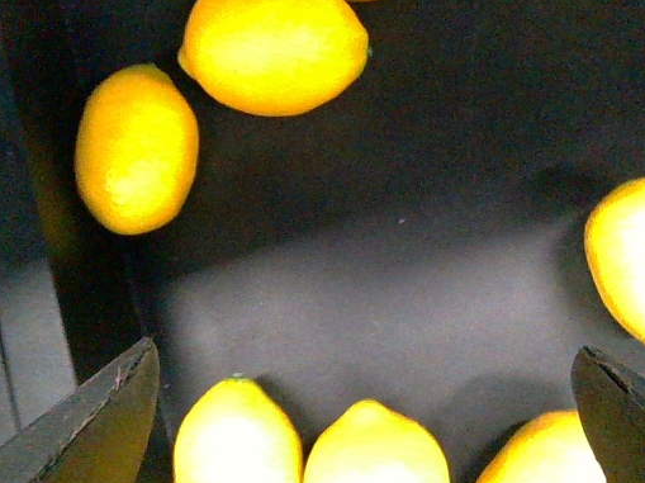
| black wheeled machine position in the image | not in the image |
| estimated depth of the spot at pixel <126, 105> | 0.230 m |
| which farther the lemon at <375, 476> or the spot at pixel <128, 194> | the spot at pixel <128, 194> |
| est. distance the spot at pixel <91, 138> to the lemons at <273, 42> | 0.093 m |
